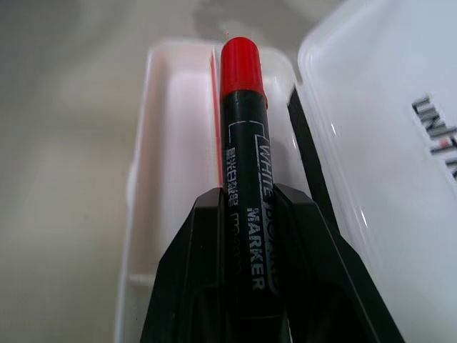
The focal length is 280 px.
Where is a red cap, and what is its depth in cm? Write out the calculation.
Position in the image: (240, 61)
Edge pixels: (221, 68), (260, 66)
Size in the image = sqrt((260 - 221)^2 + (68 - 66)^2) = 39 px
True size: about 1.7 cm
Distance = focal length * true size / size in the image = 280 * 1.7 / 39 = 12.2 cm
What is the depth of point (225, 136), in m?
0.103
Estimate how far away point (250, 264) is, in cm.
7.5
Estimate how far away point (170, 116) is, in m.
0.148
